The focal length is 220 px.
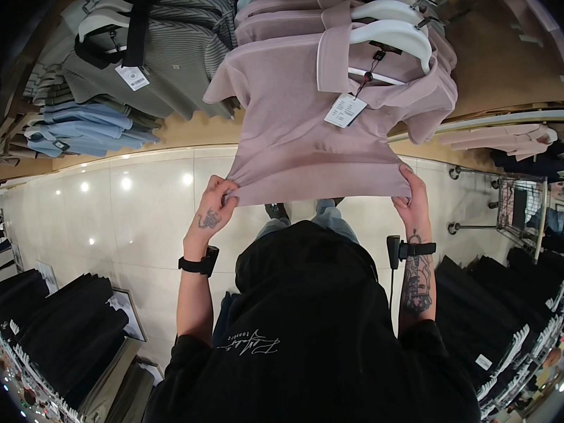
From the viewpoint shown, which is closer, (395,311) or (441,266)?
(395,311)

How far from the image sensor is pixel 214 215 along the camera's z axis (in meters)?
0.407

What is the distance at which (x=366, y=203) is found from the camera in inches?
54.77

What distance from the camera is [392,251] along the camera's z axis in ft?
1.334

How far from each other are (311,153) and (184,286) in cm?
48.2

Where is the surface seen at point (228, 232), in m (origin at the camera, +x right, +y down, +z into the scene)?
(-0.341, 0.132, 1.345)

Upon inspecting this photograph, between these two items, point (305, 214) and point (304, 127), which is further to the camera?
point (305, 214)

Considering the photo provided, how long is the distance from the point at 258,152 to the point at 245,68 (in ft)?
1.026

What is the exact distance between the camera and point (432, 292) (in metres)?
0.343

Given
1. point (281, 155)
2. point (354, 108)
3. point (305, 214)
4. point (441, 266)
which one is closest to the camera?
point (354, 108)

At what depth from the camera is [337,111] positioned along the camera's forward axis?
1.234 ft

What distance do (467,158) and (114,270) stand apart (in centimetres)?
322.3

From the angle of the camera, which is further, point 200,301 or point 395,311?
point 395,311

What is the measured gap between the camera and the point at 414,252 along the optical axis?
38.6 cm

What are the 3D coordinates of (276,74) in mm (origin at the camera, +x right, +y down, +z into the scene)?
(-10, -217, 291)

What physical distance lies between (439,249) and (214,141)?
2.139 metres

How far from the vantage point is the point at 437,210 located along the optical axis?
1.554 metres

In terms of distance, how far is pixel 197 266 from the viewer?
39.2 centimetres

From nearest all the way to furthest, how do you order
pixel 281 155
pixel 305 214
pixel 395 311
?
1. pixel 395 311
2. pixel 281 155
3. pixel 305 214

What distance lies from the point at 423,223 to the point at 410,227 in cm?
3.2

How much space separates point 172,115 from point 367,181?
50.28 inches

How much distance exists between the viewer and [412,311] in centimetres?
35.5

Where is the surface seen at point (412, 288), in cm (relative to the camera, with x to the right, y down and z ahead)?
(27.0, 15.9, 36.8)
